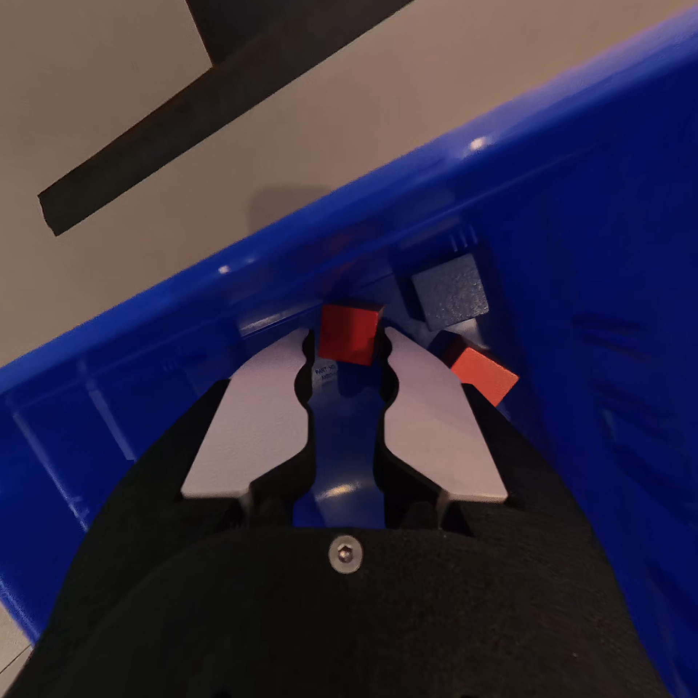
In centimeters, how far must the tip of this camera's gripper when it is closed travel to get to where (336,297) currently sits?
1.9

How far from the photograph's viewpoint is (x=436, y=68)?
4.89 inches

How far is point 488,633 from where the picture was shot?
41 mm

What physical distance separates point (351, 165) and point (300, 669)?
16.5 cm

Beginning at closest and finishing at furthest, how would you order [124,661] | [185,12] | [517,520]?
1. [124,661]
2. [517,520]
3. [185,12]

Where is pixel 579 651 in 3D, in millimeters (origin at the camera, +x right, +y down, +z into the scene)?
(32, 41, 40)

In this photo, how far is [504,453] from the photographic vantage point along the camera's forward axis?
0.072 m

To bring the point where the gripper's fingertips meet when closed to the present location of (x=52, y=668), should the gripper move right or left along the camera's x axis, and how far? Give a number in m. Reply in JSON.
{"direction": "left", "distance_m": 0.040}

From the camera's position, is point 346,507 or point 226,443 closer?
point 226,443

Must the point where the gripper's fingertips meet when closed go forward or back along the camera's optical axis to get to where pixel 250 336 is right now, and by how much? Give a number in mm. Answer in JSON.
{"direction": "forward", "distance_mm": 24}

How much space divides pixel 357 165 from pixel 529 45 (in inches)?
3.11

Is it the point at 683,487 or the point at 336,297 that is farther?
the point at 336,297

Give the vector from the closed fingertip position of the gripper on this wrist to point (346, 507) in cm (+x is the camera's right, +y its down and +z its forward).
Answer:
(-0.1, 10.8, 4.0)

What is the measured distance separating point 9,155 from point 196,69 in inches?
5.24

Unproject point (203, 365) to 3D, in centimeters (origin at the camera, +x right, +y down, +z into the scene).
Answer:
(-8.9, 1.0, 17.9)

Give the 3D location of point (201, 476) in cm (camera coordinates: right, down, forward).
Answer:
(-3.3, 2.8, 6.5)

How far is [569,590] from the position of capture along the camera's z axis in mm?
49

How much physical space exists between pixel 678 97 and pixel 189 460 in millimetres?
112

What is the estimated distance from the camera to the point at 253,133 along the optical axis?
0.145 m

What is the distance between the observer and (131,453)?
0.140 metres

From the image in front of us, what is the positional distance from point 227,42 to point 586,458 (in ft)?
0.797

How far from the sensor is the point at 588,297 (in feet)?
0.270

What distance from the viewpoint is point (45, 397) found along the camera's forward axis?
0.109 metres

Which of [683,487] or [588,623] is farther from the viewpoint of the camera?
[683,487]

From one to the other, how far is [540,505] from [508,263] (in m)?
0.093

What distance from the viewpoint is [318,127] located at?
0.455 ft

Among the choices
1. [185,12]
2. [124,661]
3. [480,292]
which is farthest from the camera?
[185,12]
